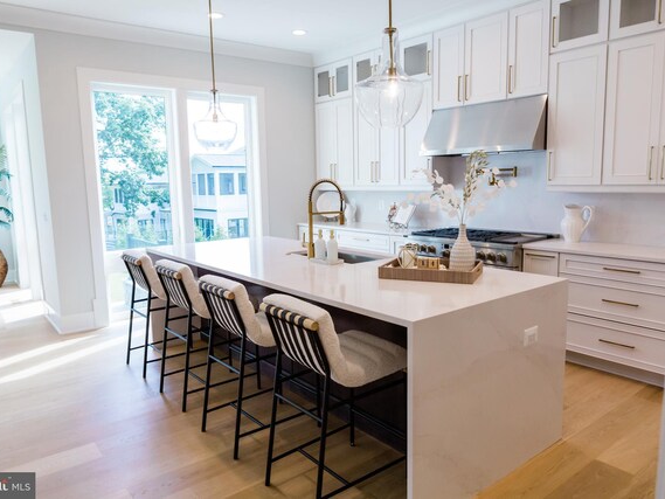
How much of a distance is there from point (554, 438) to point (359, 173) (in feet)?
11.9

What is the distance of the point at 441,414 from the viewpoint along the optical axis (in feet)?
6.56

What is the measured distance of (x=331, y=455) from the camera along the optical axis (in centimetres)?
256

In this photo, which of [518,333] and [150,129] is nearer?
[518,333]

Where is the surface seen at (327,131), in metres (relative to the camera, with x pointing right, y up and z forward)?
(-0.06, 1.42, 5.96)

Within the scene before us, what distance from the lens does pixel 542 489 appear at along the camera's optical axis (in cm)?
227

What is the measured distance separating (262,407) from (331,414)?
1.47ft

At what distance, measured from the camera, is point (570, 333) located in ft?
11.9

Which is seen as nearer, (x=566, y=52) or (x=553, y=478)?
(x=553, y=478)

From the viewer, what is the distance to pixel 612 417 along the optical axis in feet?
9.49

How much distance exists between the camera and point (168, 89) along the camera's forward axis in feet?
16.6

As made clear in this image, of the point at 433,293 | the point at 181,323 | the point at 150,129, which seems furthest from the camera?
the point at 150,129

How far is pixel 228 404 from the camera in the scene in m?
2.94

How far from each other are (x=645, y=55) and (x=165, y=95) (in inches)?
167

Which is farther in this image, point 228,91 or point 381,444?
point 228,91

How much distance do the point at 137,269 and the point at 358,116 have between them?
3065 mm

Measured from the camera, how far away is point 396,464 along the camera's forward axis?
2.48 meters

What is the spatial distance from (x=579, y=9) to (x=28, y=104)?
494 cm

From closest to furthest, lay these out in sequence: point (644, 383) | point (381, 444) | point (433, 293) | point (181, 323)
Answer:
1. point (433, 293)
2. point (381, 444)
3. point (644, 383)
4. point (181, 323)

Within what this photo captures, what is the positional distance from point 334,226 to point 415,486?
4.01 m

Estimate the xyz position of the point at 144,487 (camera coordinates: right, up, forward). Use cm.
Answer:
(-88, -112, 232)

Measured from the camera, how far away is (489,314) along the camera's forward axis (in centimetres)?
211

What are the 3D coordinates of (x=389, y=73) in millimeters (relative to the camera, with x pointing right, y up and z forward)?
(295, 908, 2555)
